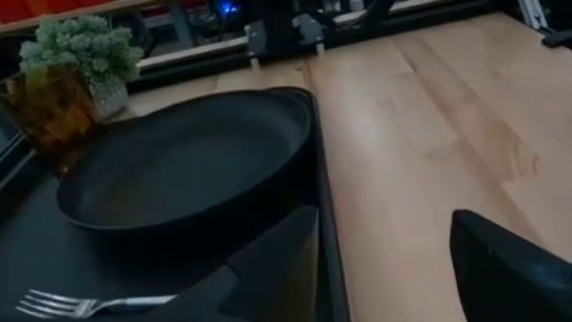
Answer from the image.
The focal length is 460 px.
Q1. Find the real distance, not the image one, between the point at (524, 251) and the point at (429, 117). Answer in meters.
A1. 0.440

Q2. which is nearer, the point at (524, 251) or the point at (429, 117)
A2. point at (524, 251)

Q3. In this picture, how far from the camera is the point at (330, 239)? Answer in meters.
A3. 0.364

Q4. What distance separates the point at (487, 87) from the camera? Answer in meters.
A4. 0.517

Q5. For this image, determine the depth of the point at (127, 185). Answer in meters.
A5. 0.533

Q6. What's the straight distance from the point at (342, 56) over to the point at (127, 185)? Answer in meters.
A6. 0.373

